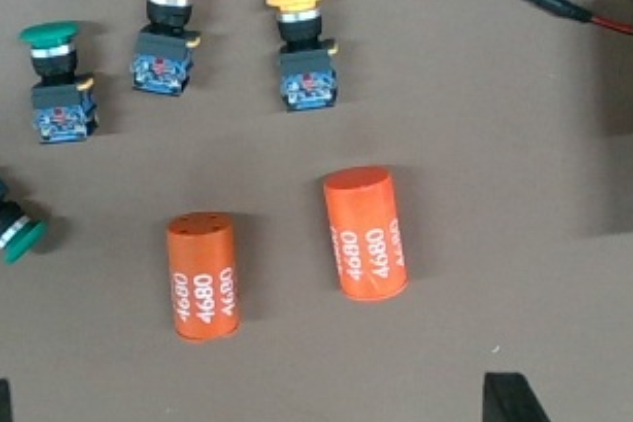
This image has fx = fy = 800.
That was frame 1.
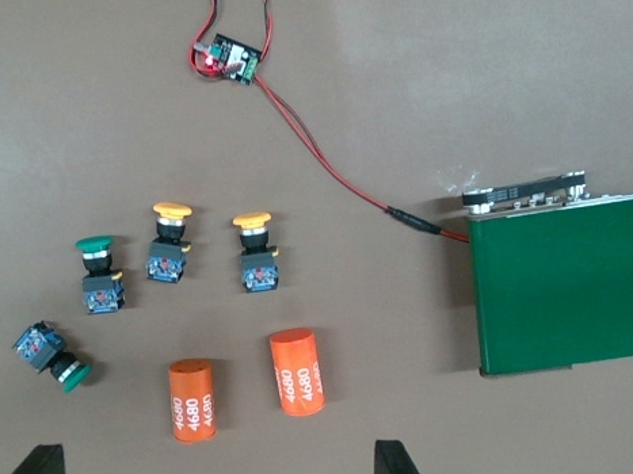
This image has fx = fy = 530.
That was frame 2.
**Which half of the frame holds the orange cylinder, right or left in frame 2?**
left

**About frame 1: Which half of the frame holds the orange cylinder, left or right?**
left

